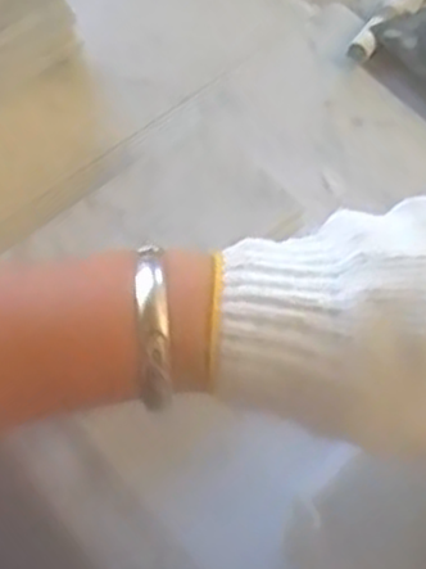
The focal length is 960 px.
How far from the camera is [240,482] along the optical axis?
1.525 ft

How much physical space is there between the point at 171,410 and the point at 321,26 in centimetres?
28.0

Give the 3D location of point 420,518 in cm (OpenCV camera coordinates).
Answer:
(7.7, 8.7, 36.8)

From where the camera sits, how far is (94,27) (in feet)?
1.983

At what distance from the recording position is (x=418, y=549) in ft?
1.219

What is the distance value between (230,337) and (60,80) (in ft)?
1.070

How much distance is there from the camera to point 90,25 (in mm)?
604

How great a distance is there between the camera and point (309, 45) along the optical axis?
0.602 m

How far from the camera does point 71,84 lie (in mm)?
587

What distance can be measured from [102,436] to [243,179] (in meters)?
0.151

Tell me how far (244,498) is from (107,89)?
0.266 metres

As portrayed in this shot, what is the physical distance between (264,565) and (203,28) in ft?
1.114

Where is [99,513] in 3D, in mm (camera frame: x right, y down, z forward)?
(-57, 114, 477)

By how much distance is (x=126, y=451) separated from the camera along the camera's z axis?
0.485 meters

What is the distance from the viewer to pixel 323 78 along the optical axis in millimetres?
593

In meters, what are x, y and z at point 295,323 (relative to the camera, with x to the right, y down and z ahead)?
(0.026, 0.012, 0.305)

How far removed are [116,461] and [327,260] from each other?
21.3 centimetres

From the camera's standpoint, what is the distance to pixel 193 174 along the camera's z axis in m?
0.494
